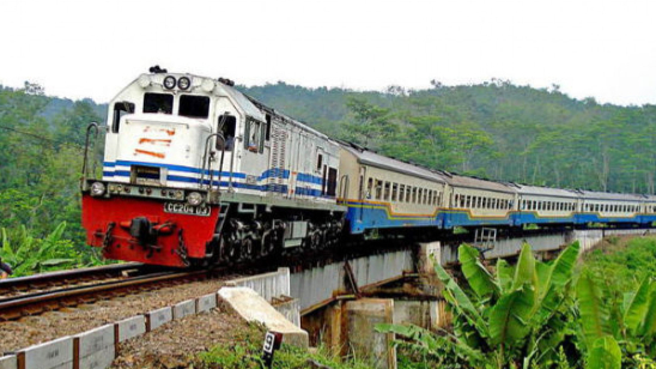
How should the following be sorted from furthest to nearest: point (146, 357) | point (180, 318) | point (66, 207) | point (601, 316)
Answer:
point (66, 207) > point (601, 316) > point (180, 318) > point (146, 357)

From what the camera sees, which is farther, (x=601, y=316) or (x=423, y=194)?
(x=423, y=194)

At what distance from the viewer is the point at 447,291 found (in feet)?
38.4

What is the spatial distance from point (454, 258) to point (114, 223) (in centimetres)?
2154

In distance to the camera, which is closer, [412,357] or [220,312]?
[220,312]

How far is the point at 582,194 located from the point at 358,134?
1283 inches

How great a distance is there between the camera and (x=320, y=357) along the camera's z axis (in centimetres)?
869

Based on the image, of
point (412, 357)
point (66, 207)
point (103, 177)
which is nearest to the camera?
point (103, 177)

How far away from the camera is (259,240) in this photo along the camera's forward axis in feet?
46.1

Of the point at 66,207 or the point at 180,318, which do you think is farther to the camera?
the point at 66,207

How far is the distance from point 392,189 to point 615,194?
1371 inches

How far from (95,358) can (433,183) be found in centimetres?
2304

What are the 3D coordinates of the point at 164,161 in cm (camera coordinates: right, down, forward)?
(-284, -40, 1194)

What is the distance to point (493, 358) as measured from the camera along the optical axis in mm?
10727

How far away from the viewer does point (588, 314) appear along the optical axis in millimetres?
10447

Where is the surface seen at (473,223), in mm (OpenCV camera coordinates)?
(7058, 1888, 32849)

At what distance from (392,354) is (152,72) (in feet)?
29.1

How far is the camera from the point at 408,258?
85.0ft

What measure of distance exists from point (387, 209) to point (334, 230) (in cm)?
394

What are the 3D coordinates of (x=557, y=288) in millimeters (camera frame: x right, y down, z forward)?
(3666, 1656, 10770)

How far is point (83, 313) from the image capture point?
8.04m

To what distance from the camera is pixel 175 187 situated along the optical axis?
11.7m

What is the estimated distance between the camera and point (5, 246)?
17.1m
